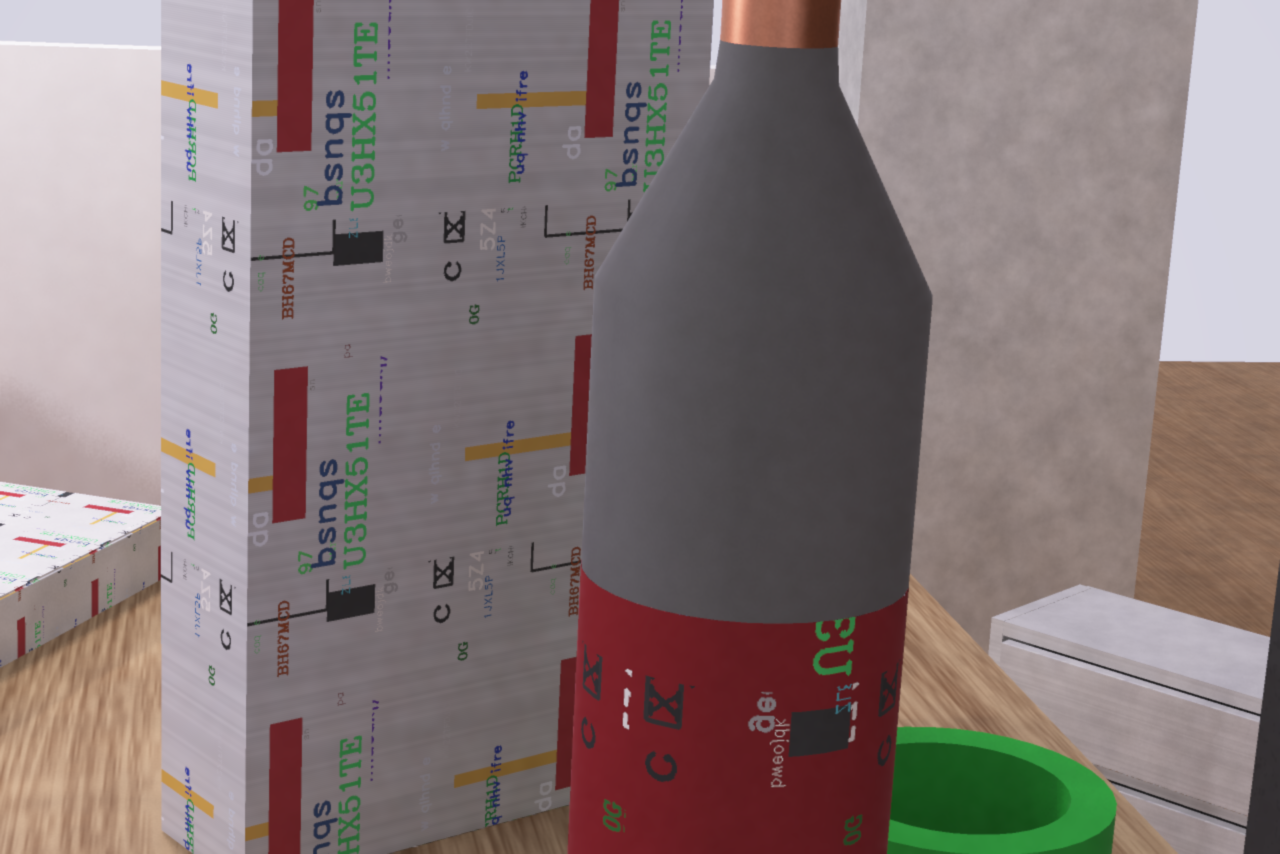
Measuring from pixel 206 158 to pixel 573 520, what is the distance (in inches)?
7.34

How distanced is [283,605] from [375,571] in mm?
35

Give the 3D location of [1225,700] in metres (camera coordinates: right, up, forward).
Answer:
(0.508, -0.237, 1.989)

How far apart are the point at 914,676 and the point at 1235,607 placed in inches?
122.05

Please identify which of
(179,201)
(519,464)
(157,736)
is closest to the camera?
(179,201)

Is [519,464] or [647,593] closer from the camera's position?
[647,593]

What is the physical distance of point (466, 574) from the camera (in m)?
0.786

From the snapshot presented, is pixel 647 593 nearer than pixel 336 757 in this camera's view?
Yes

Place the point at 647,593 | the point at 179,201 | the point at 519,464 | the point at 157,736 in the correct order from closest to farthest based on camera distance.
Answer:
the point at 647,593
the point at 179,201
the point at 519,464
the point at 157,736

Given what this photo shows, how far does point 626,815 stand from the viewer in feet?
1.960

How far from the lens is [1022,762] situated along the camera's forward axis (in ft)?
2.559

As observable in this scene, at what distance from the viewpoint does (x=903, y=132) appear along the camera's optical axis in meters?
3.211

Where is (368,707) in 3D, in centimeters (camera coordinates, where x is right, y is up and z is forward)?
(-9.1, -9.4, 77.3)

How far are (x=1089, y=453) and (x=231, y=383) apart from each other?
277.8 centimetres

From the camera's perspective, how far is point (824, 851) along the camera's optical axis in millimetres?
595

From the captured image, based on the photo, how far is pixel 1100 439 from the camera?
3384 mm

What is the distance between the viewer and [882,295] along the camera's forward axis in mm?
566

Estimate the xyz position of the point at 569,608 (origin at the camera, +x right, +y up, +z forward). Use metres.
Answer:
(-0.025, -0.065, 0.819)

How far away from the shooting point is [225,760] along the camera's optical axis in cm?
75.7

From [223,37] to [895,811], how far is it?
344 millimetres

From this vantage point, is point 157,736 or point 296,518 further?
point 157,736

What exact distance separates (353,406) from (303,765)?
122mm

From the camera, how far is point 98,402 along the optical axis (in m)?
1.450
